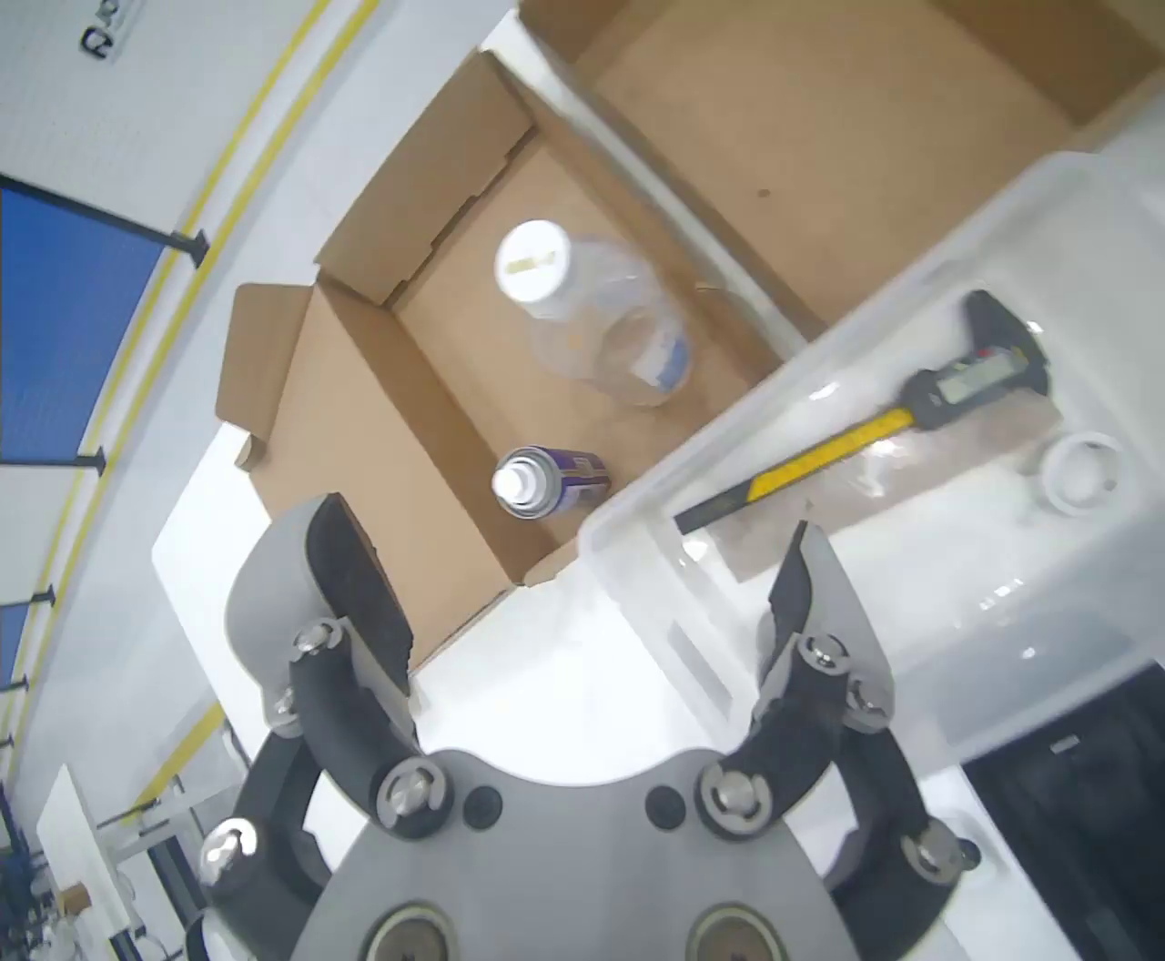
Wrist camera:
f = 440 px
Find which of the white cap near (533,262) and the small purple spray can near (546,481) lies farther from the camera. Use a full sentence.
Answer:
Between the white cap near (533,262) and the small purple spray can near (546,481), the one lying at greater depth is the small purple spray can.
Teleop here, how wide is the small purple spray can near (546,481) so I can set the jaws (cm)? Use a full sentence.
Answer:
A grasp on the small purple spray can near (546,481) requires a jaw opening of about 4.2 centimeters.
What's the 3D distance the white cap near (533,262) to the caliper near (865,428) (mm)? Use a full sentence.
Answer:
From the white cap near (533,262) to the caliper near (865,428) it is 227 millimeters.
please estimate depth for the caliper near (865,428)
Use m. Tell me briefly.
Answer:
The caliper near (865,428) is at a depth of 0.264 meters.
